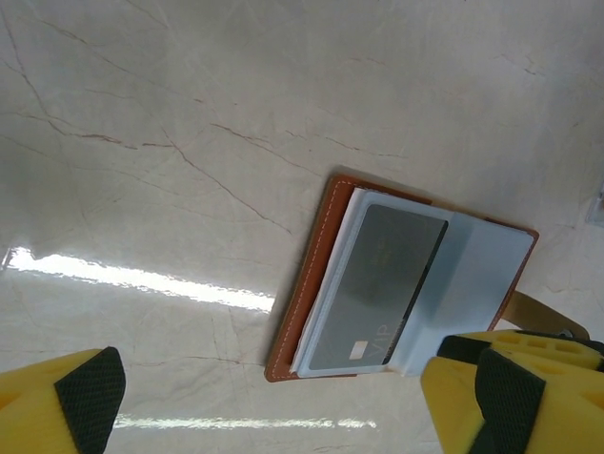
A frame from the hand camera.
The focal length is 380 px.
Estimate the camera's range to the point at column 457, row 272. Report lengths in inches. About 8.0 in.
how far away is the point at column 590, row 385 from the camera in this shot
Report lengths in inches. Somewhere near 2.8 in.
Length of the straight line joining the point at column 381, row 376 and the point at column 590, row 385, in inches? approx 6.6 in
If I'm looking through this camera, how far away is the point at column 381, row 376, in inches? 8.9 in, roughly.
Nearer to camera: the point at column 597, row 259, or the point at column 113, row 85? Closer: the point at column 113, row 85
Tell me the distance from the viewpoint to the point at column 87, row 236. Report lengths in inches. I'd estimate 5.0 in.
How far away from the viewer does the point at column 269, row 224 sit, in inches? I'd estimate 6.1 in.
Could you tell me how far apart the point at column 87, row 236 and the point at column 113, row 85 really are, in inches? About 2.0 in, straight-line.
